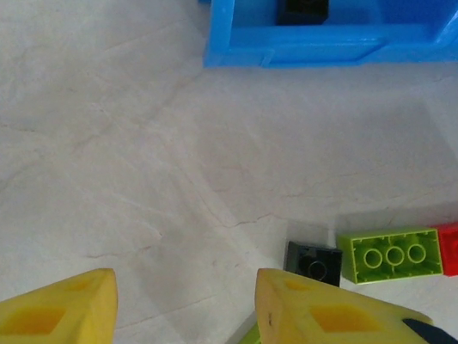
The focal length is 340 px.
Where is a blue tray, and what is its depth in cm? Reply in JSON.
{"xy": [397, 1], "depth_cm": 23.7}
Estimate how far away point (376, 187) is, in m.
0.257
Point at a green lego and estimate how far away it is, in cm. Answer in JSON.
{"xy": [400, 253], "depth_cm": 23.4}
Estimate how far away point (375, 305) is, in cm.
6.8
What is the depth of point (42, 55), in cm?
25.1
